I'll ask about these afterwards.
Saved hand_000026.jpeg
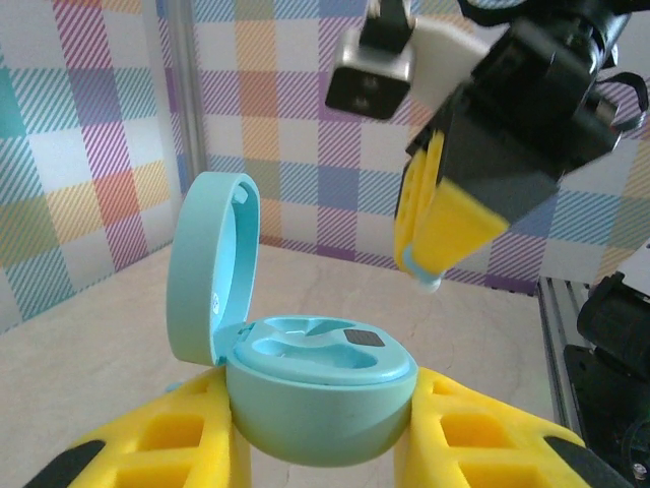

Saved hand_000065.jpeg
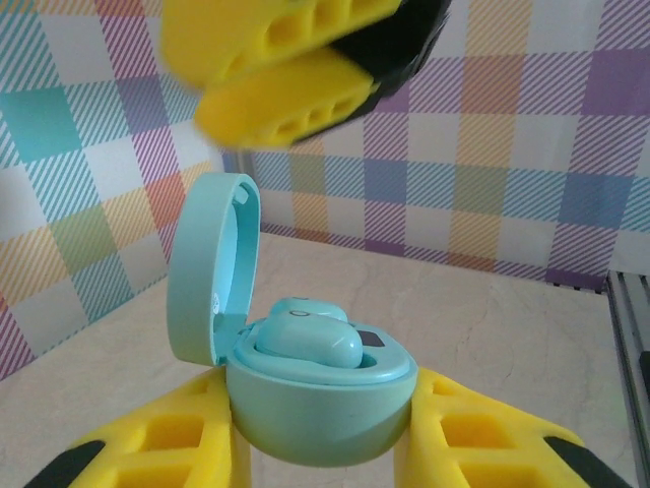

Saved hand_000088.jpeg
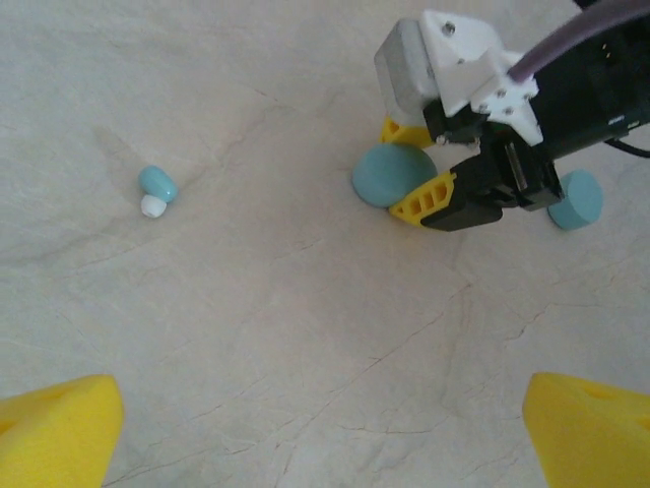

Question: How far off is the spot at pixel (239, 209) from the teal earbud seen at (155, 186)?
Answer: Close to 5 centimeters.

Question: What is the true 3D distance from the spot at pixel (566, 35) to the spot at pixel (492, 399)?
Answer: approx 21 centimeters

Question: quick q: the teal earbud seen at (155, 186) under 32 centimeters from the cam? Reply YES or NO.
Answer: YES

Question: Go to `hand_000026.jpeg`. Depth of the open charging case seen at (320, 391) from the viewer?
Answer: Around 6 centimeters.

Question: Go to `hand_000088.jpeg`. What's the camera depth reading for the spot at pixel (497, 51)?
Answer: Approximately 17 centimeters.

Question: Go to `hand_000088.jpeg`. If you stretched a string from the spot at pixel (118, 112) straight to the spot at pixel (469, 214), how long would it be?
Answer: Around 21 centimeters.

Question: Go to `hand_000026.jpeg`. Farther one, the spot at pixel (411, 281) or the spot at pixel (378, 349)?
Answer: The spot at pixel (411, 281) is the more distant one.

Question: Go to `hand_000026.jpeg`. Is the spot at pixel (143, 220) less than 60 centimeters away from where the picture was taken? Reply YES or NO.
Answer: NO

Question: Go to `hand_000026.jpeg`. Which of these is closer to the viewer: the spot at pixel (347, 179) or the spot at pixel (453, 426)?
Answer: The spot at pixel (453, 426) is in front.

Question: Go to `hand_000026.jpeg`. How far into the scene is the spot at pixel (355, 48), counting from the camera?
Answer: Depth: 19 centimeters.

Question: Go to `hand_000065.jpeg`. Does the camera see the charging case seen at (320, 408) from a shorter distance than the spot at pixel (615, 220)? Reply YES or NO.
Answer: YES

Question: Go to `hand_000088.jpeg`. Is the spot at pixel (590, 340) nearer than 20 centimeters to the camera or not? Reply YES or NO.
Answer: NO

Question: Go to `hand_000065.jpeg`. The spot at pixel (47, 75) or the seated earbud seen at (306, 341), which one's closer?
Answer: Should be the seated earbud seen at (306, 341).

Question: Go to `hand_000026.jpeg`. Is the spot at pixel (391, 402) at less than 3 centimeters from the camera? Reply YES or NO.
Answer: NO

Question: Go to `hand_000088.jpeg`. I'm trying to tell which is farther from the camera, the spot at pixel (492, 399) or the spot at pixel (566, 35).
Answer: Farther: the spot at pixel (492, 399)

